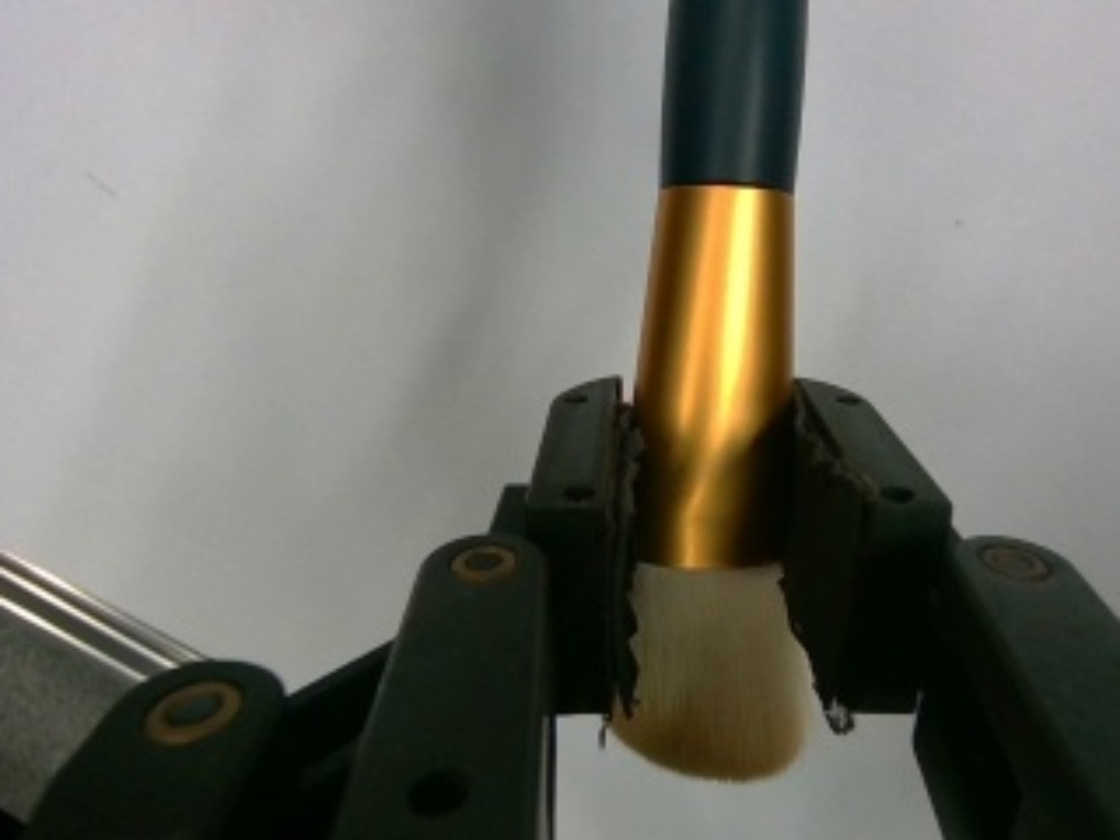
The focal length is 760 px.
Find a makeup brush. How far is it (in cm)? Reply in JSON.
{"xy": [712, 726], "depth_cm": 9.4}
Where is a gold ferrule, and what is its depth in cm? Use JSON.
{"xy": [712, 386], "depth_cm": 9.6}
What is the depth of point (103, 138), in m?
0.202
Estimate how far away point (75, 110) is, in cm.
20.1
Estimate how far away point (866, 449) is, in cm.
8.5
